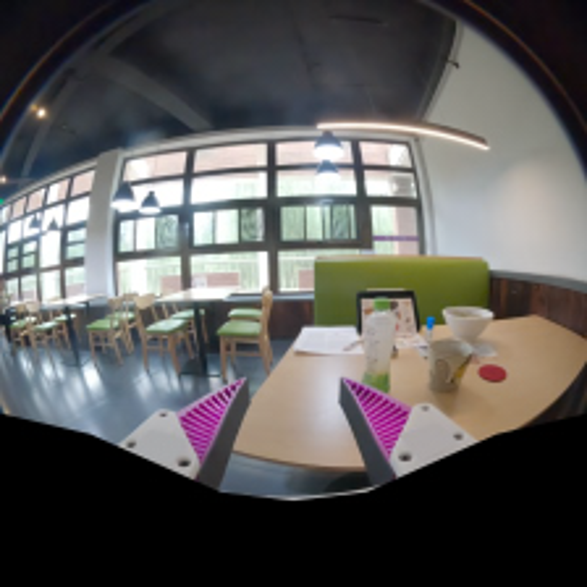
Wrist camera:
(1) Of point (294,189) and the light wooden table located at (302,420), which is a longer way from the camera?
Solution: Point (294,189).
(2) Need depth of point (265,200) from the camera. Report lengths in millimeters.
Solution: Approx. 3656 mm.
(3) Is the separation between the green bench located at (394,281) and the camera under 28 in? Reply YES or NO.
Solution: NO.
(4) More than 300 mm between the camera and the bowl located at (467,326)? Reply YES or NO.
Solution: YES.
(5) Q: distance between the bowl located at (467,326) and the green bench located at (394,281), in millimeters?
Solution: Approx. 844 mm.
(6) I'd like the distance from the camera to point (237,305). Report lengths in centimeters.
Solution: Approx. 305.8 cm.
